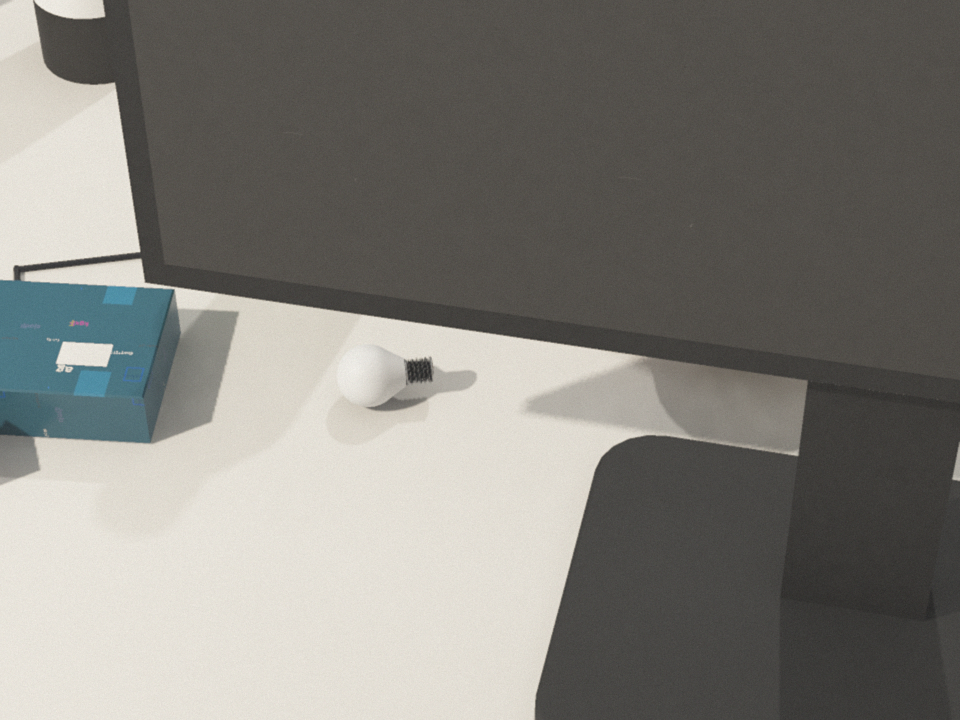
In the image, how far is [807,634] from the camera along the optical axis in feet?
2.762

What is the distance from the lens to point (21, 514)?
0.904 metres

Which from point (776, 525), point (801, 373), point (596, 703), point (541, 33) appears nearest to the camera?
point (541, 33)

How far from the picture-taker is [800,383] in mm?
956

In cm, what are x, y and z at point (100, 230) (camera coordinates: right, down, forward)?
(-17.7, -6.0, 103.5)

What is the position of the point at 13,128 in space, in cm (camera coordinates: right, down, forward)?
(-22.9, -11.4, 109.2)

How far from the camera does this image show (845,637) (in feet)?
2.757

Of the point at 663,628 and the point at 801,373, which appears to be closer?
the point at 801,373

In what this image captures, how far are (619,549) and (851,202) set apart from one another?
0.218 metres

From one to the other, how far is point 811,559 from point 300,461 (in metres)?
0.220

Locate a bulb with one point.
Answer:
(379, 374)

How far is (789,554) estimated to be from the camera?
837mm

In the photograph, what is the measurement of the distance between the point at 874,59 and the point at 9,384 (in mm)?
414

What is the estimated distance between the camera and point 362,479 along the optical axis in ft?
3.007

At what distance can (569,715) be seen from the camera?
815 mm

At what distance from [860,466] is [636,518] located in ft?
0.386

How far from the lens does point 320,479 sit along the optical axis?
3.008 ft
